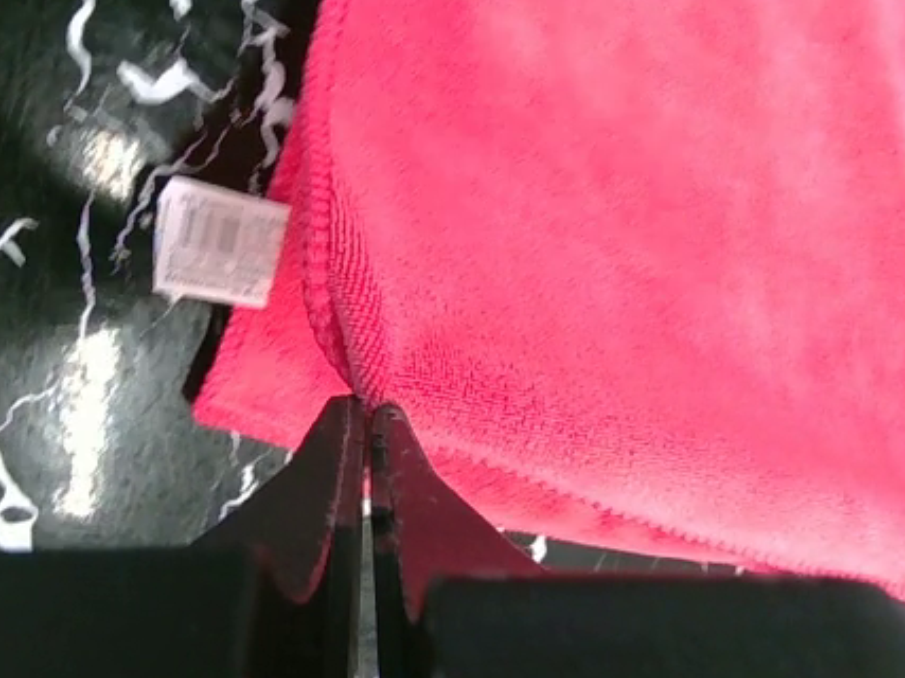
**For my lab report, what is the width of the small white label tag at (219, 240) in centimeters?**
3.0cm

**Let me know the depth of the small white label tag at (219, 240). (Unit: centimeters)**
19.7cm

